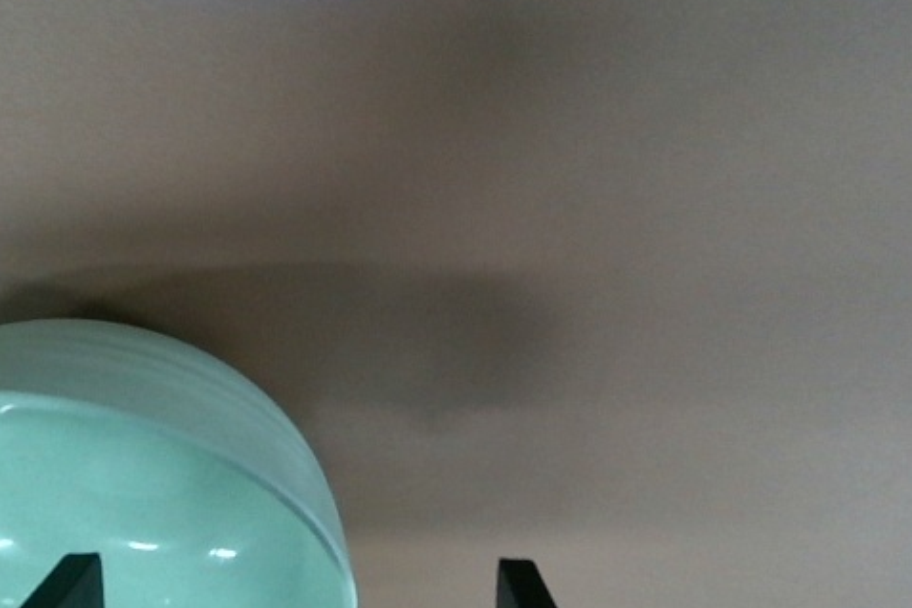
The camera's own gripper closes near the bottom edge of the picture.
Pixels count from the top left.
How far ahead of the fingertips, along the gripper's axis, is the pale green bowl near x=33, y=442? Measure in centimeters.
4.6 centimetres.
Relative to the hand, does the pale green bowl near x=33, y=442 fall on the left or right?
Left.
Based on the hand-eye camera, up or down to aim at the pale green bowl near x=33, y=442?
Up.
